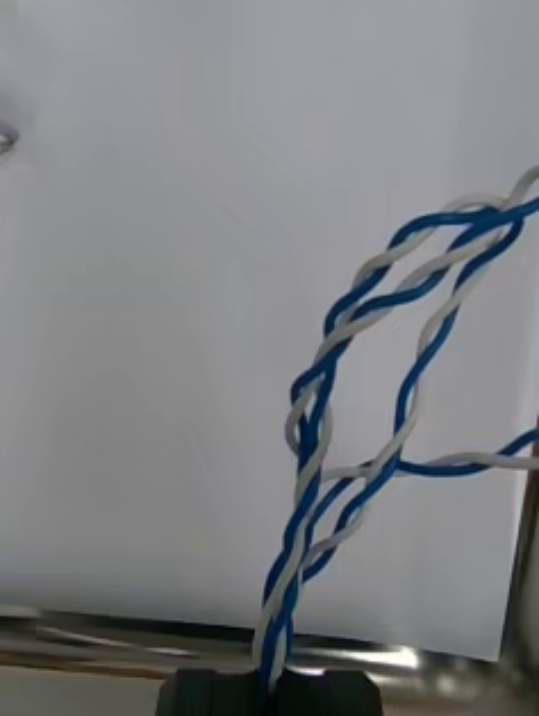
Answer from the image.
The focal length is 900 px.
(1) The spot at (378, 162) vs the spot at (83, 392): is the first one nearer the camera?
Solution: Yes.
